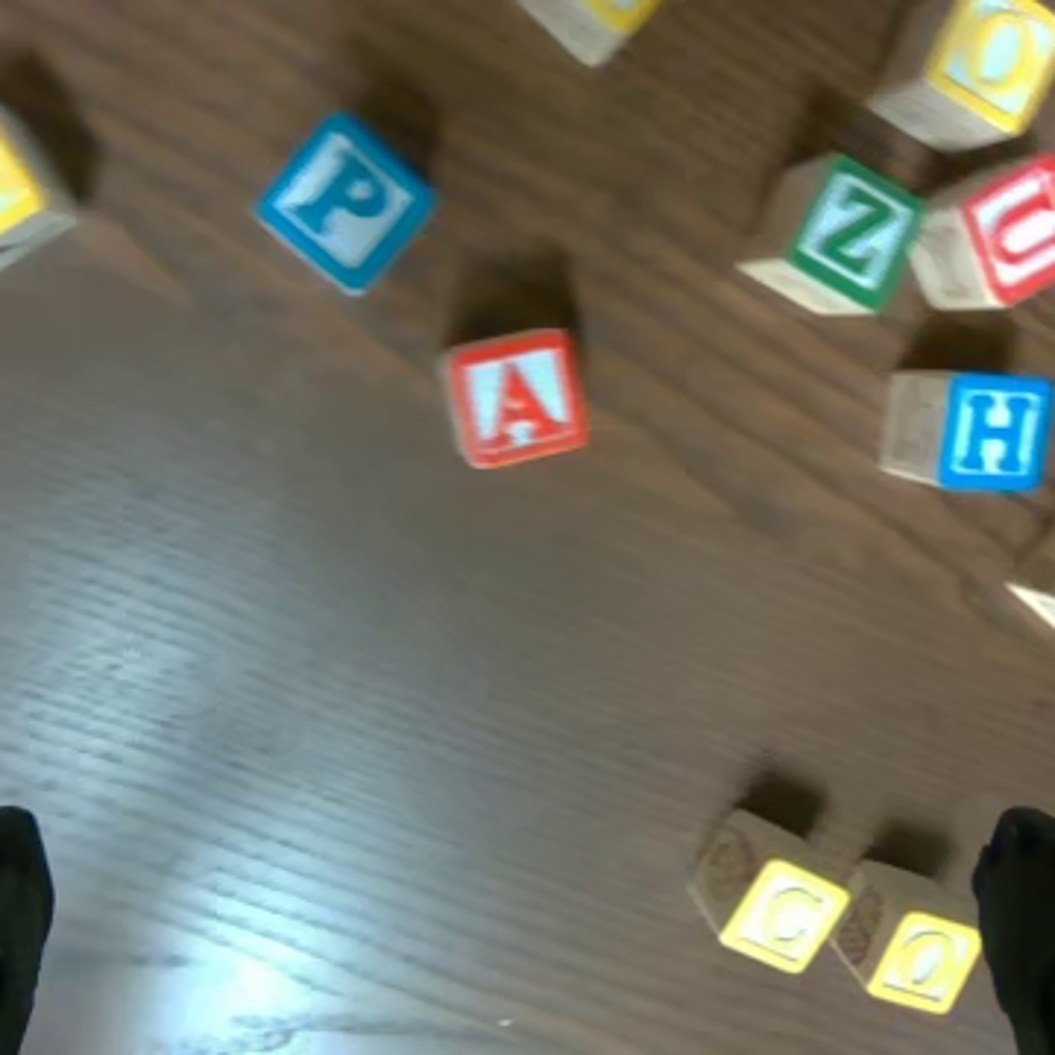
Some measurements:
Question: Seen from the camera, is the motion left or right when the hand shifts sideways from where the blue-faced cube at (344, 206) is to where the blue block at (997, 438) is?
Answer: right

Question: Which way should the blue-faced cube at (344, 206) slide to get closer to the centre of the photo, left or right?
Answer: right

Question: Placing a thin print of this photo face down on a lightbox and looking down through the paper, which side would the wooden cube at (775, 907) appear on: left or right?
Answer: left

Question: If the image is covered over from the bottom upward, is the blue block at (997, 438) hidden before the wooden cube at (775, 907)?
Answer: no

